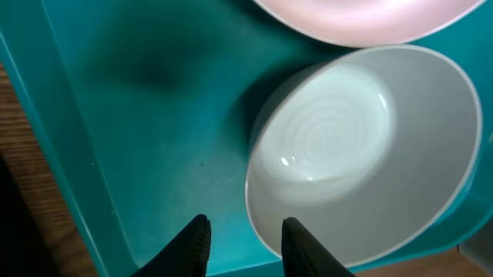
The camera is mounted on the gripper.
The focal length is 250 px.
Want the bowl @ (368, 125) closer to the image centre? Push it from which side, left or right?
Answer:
Right.
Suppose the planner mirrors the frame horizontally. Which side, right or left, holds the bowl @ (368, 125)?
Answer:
Left.
